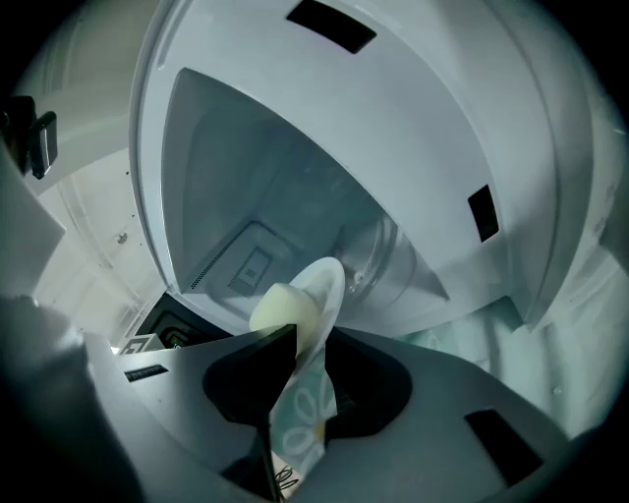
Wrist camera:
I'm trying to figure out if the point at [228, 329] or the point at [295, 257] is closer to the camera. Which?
the point at [228, 329]
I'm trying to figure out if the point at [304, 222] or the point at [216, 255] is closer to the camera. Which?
the point at [216, 255]
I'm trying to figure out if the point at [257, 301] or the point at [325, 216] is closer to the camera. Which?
the point at [257, 301]
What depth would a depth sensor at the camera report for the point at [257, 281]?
32.7 centimeters
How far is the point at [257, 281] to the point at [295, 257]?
12.1 centimeters
